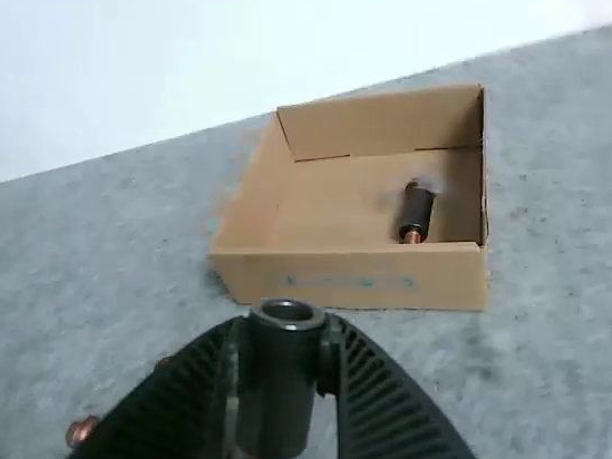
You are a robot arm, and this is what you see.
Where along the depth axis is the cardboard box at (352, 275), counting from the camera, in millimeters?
About 276 millimeters.
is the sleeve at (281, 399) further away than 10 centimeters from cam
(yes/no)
Yes.
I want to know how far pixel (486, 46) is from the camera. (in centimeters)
About 46.0 centimeters.
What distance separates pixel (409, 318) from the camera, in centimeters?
About 28.4 centimeters.
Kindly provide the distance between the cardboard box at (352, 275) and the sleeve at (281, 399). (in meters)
About 0.160 meters.
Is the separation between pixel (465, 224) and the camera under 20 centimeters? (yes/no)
No.
